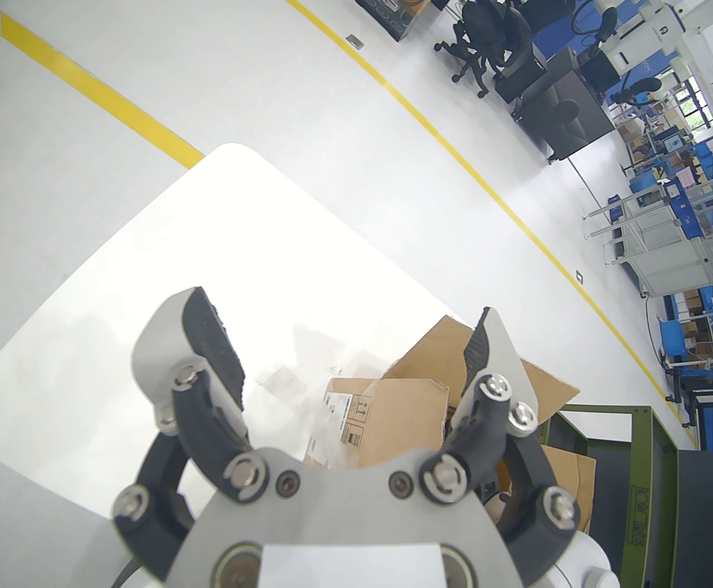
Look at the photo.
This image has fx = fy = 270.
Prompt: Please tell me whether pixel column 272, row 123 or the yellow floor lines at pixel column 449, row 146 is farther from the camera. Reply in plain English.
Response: The yellow floor lines at pixel column 449, row 146 is the more distant one.

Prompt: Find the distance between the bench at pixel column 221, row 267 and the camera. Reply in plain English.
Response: Looks like 1.4 feet.

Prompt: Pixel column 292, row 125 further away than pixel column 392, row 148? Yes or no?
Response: No

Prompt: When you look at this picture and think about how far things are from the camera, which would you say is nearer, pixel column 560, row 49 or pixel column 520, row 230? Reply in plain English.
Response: Closer: pixel column 520, row 230

